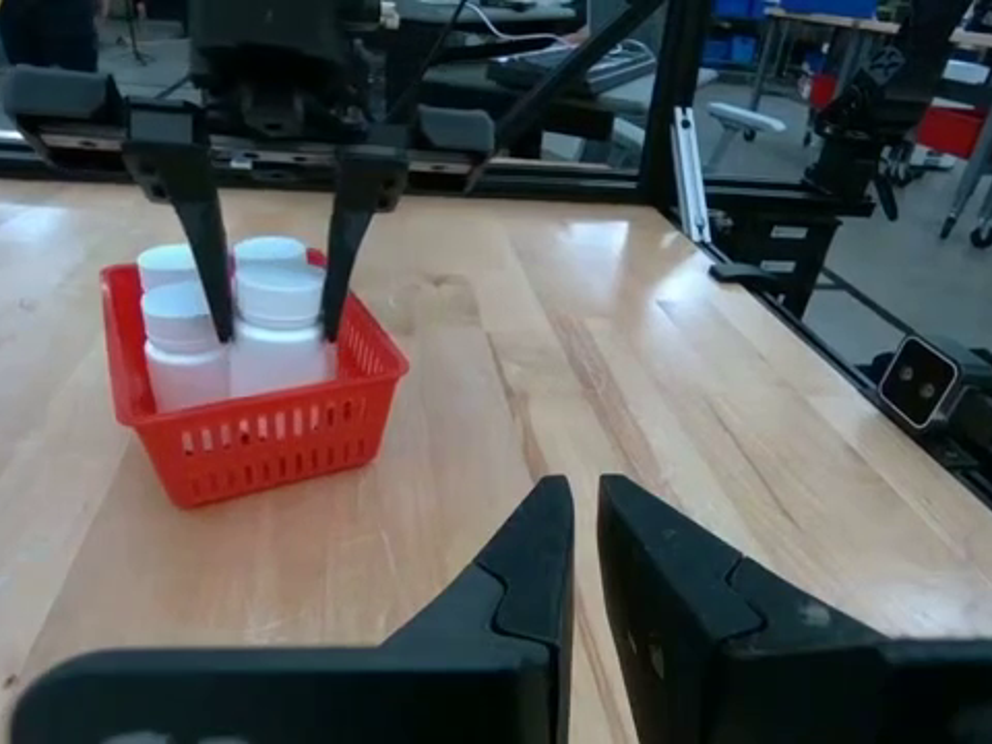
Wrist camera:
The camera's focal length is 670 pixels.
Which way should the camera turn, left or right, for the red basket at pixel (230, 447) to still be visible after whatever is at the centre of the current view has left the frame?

left

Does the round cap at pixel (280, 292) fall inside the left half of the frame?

yes

